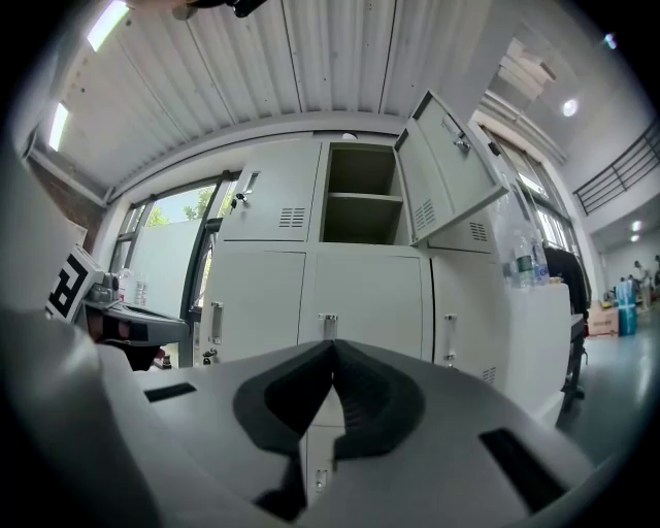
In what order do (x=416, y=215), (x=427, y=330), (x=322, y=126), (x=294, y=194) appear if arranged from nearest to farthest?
(x=427, y=330), (x=416, y=215), (x=294, y=194), (x=322, y=126)

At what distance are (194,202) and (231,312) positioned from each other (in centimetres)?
201.3

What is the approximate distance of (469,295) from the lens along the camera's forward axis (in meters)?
0.336

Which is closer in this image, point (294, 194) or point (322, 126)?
point (294, 194)

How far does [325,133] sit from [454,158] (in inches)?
54.63

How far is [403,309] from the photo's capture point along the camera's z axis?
339 millimetres

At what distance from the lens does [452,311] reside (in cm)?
32.7

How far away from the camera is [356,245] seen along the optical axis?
38.7 centimetres

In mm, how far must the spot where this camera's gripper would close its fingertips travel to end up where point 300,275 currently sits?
275

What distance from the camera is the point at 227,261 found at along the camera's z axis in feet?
1.270

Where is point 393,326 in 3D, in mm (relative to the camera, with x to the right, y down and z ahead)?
(136, 140, 330)

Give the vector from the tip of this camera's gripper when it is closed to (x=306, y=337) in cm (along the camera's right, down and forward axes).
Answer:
(-5.3, 11.1, 22.2)

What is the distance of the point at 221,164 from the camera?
132.0 centimetres

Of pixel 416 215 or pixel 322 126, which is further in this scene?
pixel 322 126

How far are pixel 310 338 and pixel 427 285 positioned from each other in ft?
1.008

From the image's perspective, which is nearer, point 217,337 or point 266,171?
point 217,337

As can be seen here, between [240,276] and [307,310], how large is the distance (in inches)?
7.91

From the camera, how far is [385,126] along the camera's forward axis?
1066 millimetres

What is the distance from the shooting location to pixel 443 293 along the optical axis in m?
0.341

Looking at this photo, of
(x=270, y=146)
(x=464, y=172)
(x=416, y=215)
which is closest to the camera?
(x=464, y=172)

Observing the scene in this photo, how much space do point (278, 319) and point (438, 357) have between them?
39.1 cm

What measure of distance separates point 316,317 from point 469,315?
398mm

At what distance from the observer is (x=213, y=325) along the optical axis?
33.7 cm

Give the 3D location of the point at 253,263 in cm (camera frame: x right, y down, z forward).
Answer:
(-21.1, -0.4, 38.3)

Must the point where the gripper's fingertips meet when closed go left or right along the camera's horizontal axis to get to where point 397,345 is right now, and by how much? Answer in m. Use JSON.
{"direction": "right", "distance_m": 0.152}

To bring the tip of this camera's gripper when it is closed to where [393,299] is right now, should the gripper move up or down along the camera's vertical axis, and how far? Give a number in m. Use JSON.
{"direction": "down", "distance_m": 0.028}

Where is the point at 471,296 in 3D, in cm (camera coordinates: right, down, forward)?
(37.3, 8.5, 33.5)
